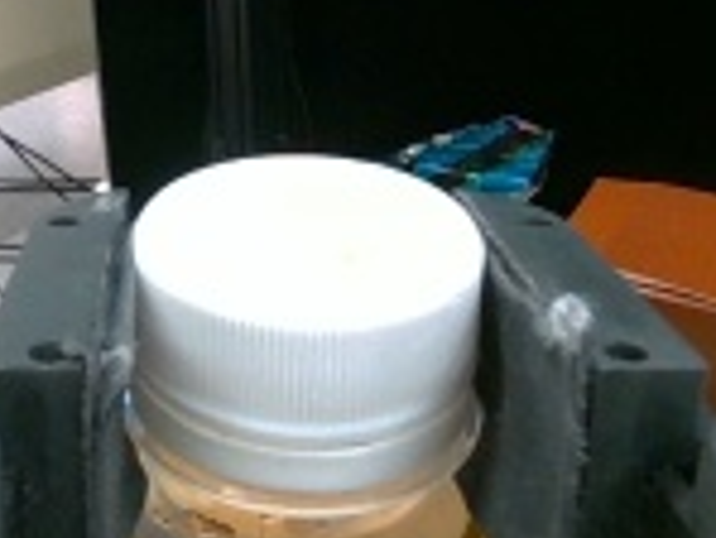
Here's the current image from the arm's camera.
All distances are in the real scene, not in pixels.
Distance (the point at (45, 511), the point at (290, 60)) - 1.39 m
more distant: the point at (156, 184) or the point at (675, 420) - the point at (156, 184)
the point at (45, 511) depth (from camera) - 0.07 m
the point at (516, 112) / the point at (675, 420) distance - 1.24 m
